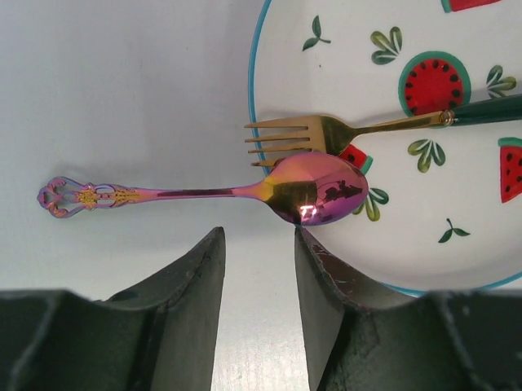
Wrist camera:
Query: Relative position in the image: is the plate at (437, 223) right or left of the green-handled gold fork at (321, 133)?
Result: right
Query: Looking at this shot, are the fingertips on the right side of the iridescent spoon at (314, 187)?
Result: no
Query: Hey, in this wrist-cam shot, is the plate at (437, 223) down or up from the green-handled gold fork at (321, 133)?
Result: down
